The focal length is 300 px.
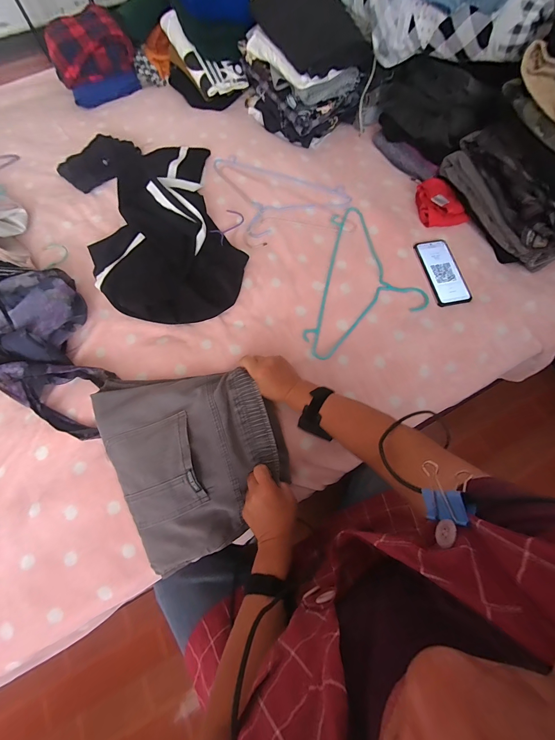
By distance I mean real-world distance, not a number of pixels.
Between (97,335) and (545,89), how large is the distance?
3.069ft

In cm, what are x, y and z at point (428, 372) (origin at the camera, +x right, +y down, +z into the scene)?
(31.4, 0.6, 62.6)

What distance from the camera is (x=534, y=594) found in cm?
17.7

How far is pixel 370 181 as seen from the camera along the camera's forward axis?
2.576 ft

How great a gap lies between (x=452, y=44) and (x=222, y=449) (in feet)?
2.952

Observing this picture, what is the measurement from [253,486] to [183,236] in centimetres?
54.2

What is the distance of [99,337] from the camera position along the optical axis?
63.7 centimetres

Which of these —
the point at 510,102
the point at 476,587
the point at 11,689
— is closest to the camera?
the point at 476,587

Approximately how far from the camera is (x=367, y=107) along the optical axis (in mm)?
824

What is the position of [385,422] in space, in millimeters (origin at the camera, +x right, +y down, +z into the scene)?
(164, 80, 456)

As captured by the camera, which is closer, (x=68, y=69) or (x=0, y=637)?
(x=0, y=637)

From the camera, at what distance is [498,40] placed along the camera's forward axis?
0.547 metres

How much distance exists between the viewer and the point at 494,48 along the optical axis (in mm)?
563

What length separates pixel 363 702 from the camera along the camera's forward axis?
19.0cm

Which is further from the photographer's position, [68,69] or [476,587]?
[68,69]

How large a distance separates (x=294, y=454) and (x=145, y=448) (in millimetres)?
262

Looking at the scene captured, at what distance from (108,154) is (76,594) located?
3.369ft

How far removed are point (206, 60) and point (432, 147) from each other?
669 mm

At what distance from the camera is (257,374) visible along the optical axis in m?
0.531

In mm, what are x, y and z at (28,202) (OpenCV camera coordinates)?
(-645, -434, 781)

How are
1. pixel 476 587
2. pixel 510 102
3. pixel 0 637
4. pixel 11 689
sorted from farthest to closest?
pixel 11 689, pixel 510 102, pixel 0 637, pixel 476 587

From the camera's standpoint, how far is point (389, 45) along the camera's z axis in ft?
2.221

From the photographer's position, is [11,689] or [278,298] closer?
[278,298]
